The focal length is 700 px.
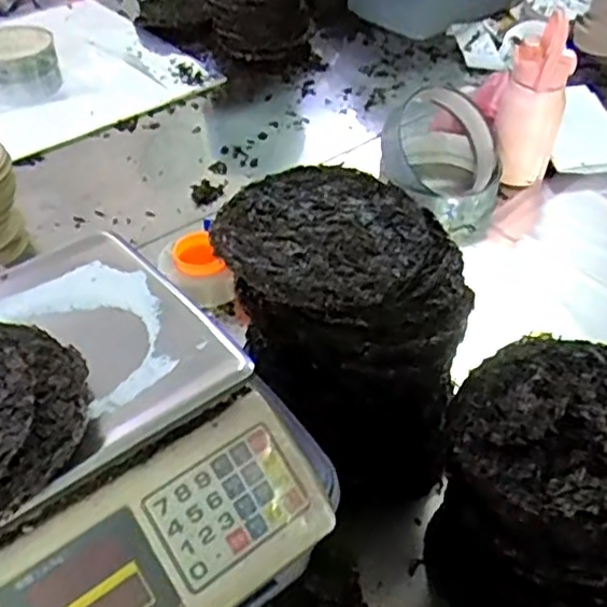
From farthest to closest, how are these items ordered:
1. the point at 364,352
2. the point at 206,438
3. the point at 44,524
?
the point at 364,352
the point at 206,438
the point at 44,524

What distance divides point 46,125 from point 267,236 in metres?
0.907

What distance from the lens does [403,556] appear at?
71.5cm

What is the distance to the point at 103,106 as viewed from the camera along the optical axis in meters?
1.318

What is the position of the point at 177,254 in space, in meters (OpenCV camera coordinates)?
(-0.174, -0.067, 0.949)

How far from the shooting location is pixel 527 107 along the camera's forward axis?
1.089 m

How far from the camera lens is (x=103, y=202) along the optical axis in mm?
1116

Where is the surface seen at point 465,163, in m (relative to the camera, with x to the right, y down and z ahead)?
(0.274, -0.239, 1.191)

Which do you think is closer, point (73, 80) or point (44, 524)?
point (44, 524)

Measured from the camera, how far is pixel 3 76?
4.523 feet

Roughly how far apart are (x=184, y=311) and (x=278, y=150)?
753 millimetres

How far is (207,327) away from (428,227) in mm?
245

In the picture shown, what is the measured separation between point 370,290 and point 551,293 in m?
0.543

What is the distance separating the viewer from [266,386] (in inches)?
26.33

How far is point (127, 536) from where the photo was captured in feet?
1.544

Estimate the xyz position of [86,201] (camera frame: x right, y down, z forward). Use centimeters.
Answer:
(-35.4, -16.6, 112.2)

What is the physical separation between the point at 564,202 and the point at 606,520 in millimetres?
759

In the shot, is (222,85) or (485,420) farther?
(222,85)

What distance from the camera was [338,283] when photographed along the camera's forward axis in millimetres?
588

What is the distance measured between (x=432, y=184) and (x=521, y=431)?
705 millimetres

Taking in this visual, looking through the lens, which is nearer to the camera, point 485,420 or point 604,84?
point 485,420

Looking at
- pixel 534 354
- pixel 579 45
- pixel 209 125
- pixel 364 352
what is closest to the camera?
pixel 364 352

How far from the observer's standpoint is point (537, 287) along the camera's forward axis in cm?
105.2
